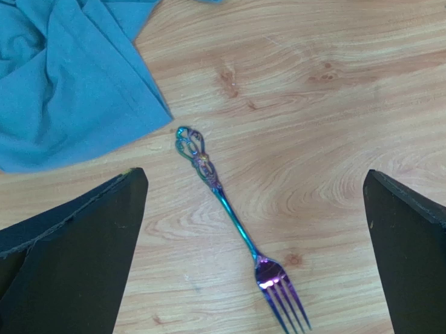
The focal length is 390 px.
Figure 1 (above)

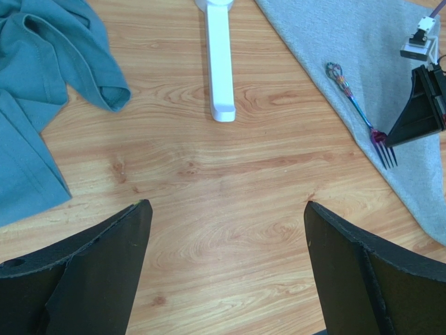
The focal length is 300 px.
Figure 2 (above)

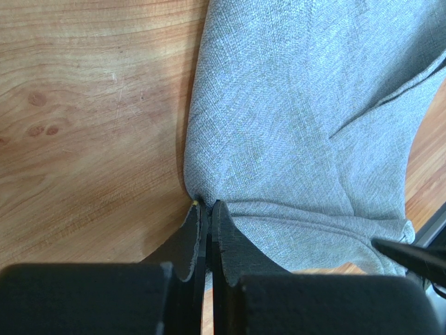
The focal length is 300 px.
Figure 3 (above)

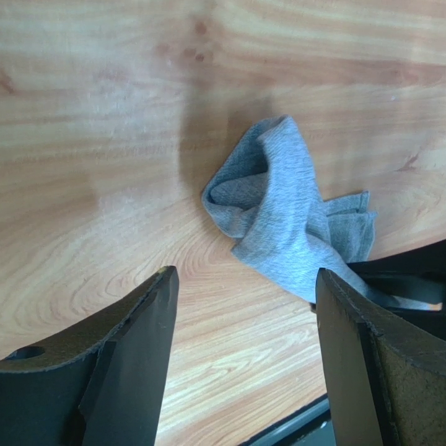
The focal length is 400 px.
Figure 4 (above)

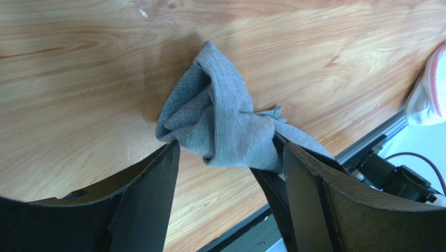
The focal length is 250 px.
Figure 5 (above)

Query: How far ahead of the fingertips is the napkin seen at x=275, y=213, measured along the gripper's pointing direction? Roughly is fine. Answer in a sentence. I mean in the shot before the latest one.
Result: In the gripper's forward direction, the gap from the tips to the napkin seen at x=275, y=213 measures 0.04 meters.
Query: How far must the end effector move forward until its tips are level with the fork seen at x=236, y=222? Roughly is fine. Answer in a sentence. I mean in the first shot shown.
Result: The fingertips would draw even with the fork seen at x=236, y=222 after a forward move of 0.08 meters.
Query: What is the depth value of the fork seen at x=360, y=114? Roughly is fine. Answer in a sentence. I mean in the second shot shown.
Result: From the lens, the fork seen at x=360, y=114 is about 0.51 meters away.
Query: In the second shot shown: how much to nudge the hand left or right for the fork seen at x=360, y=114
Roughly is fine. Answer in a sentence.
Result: The left-right offset of the fork seen at x=360, y=114 with respect to the end effector is 0.22 meters to the right.
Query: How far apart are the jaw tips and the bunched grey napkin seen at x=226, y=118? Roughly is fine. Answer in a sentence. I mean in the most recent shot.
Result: From the end effector fingertips to the bunched grey napkin seen at x=226, y=118 it is 0.02 meters.
